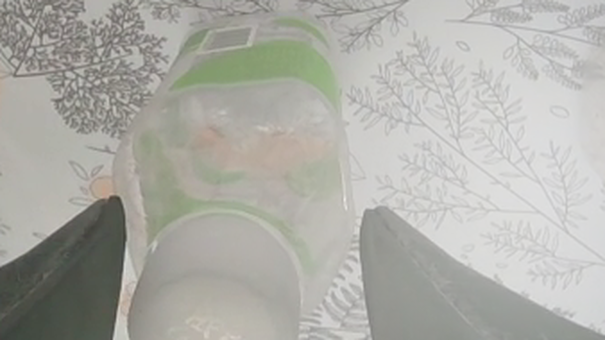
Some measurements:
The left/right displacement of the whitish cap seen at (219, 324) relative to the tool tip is 3 mm left.
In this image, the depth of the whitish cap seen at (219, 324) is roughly 126 mm.
